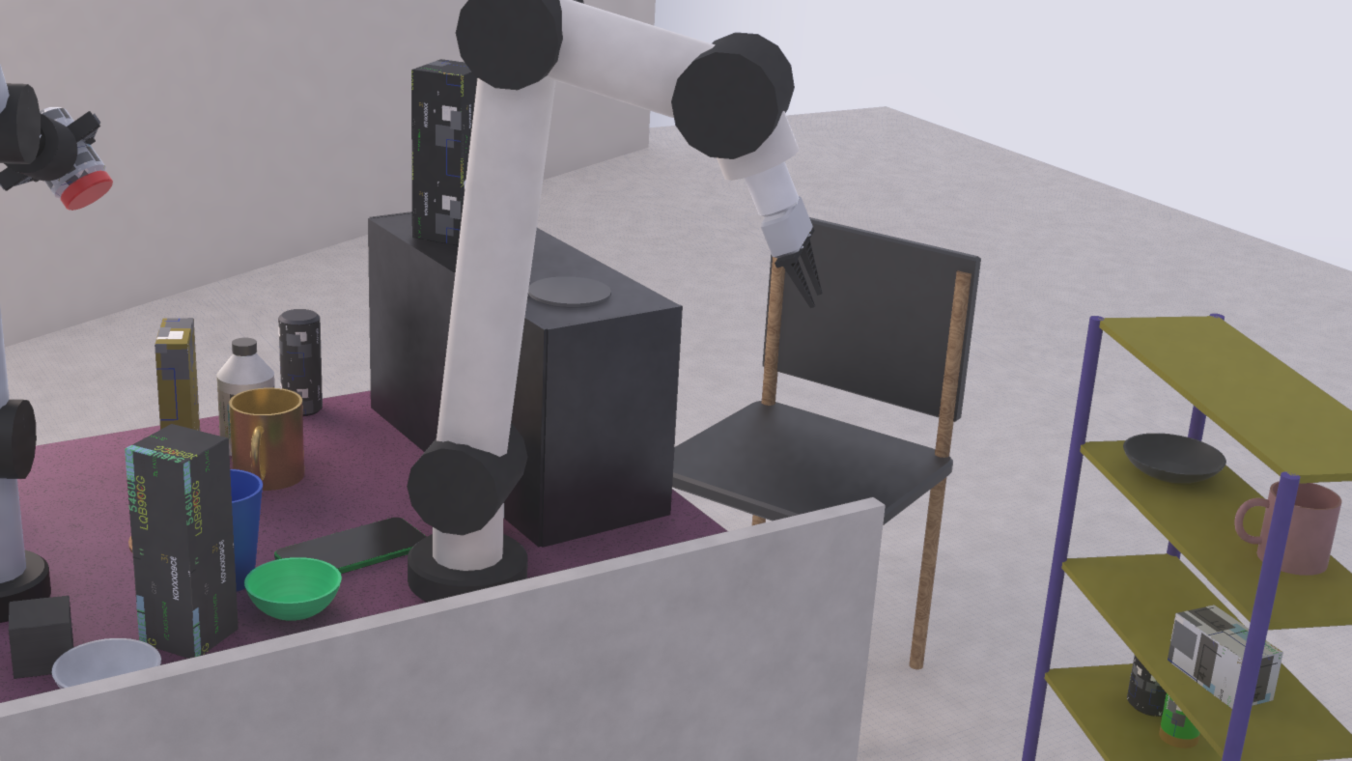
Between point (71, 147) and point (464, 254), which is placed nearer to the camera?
point (464, 254)

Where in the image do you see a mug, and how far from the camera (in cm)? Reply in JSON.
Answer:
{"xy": [268, 436], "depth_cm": 198.5}

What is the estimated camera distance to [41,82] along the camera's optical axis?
14.836ft

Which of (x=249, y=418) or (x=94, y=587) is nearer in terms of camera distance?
(x=94, y=587)

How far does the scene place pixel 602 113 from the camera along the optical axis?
673.2 centimetres

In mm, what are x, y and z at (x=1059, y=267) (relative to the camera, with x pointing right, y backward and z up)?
(1323, -5820, 388)

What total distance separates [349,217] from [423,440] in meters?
3.66

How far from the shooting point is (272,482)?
6.590 ft

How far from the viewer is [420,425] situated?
2130 millimetres

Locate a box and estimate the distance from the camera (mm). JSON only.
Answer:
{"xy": [183, 540], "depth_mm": 1609}

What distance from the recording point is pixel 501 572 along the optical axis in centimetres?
178.4

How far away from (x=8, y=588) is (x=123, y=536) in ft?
0.65

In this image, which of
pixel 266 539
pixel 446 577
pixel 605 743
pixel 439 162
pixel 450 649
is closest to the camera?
pixel 450 649

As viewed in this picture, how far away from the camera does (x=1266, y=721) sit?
2.14m

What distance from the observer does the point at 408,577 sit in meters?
1.80

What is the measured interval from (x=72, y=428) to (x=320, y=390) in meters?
2.20

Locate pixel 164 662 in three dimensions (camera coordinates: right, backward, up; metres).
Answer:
(-0.500, -1.650, -0.276)

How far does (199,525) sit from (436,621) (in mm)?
292

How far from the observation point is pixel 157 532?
5.312 ft
